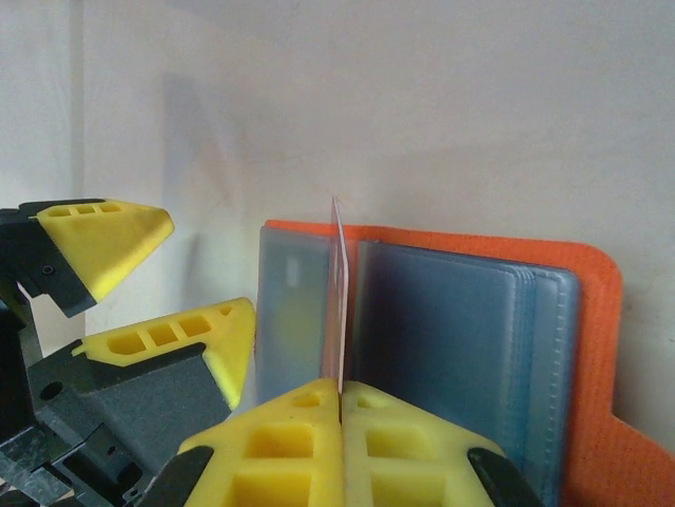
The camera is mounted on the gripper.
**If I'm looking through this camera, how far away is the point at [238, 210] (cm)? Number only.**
21.4

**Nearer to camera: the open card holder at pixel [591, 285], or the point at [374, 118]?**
open card holder at pixel [591, 285]

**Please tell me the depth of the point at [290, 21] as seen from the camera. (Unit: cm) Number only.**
17.5

